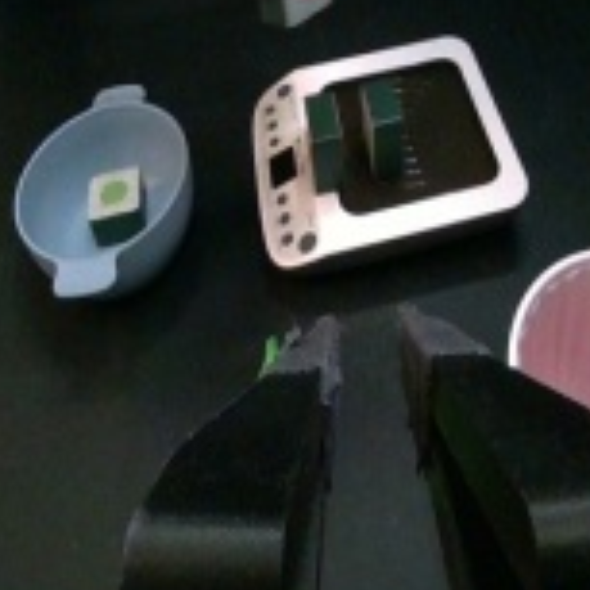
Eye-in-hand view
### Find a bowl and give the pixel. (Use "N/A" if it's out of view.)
column 109, row 194

